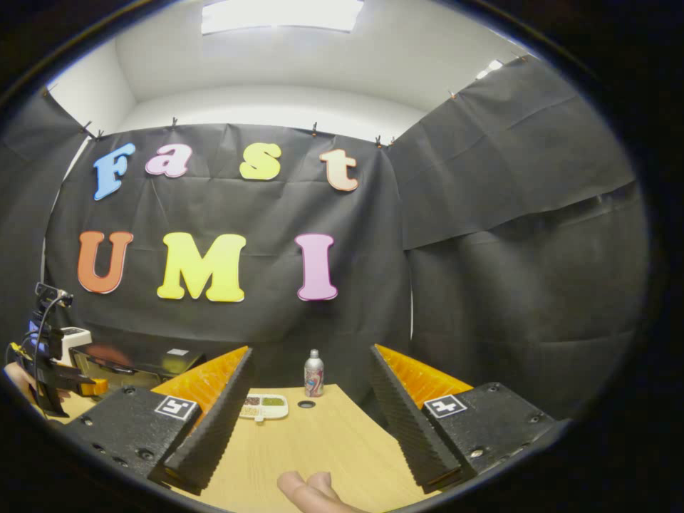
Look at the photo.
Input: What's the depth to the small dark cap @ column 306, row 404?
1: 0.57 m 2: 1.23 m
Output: 1
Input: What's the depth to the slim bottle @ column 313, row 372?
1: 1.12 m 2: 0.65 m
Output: 2
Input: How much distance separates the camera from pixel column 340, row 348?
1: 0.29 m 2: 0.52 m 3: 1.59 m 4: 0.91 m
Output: 4
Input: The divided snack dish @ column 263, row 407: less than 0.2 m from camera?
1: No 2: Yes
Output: 1
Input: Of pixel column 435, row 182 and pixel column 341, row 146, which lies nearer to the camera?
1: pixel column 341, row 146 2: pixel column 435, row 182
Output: 2
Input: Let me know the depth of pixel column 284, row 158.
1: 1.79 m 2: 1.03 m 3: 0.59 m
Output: 2
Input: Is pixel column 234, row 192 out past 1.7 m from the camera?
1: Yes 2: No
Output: 2
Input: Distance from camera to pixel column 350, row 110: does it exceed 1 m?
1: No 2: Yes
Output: 2
